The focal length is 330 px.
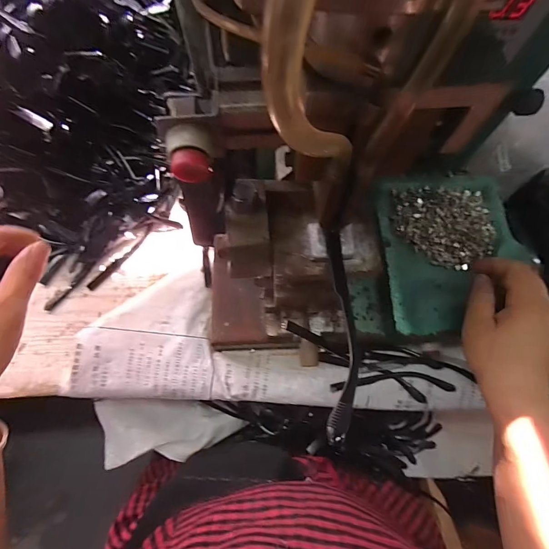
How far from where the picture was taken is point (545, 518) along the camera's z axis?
26.9cm

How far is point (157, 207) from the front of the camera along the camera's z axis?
47.6 cm

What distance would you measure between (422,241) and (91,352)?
0.42m

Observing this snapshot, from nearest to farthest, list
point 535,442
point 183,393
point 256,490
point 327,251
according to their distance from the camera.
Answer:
point 327,251 < point 535,442 < point 256,490 < point 183,393

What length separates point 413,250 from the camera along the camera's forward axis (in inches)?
15.90

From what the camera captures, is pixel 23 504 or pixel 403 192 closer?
pixel 403 192

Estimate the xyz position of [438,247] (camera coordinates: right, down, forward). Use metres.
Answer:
(0.200, -0.034, 0.404)

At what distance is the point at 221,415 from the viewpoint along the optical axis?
1.609ft

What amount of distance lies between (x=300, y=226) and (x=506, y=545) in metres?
0.35

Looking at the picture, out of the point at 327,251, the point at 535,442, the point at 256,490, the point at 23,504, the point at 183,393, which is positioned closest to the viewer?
the point at 327,251

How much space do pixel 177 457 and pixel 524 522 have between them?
380 mm

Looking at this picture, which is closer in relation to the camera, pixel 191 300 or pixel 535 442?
pixel 535 442

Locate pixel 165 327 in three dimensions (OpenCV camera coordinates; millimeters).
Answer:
(-133, 65, 405)

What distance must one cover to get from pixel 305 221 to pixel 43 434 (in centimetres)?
132.0

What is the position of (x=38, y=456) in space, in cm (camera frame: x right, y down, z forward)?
(-79.2, 61.3, 111.3)

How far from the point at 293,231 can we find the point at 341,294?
63mm

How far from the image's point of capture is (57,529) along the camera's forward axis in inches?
42.52

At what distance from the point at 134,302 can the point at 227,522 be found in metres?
0.26

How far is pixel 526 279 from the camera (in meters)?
0.30

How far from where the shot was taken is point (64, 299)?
43.9cm

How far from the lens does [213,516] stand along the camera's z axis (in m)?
0.28

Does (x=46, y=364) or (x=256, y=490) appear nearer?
(x=256, y=490)

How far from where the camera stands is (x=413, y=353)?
1.357ft
